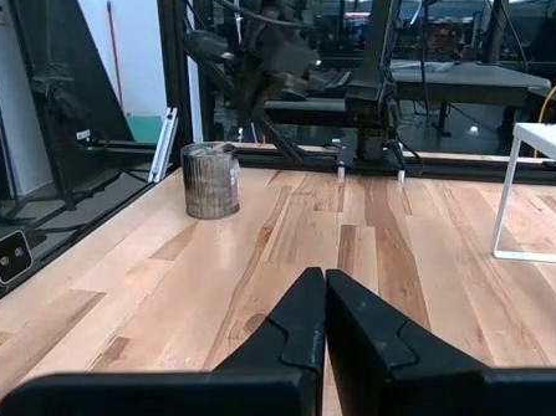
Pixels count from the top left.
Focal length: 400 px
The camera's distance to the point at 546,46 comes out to 231.2 cm.
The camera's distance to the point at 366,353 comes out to 6.7 cm.
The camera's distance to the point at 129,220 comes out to 56.4 cm.
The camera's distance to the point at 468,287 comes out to 40.9 cm.
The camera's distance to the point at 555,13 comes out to 226.6 cm.
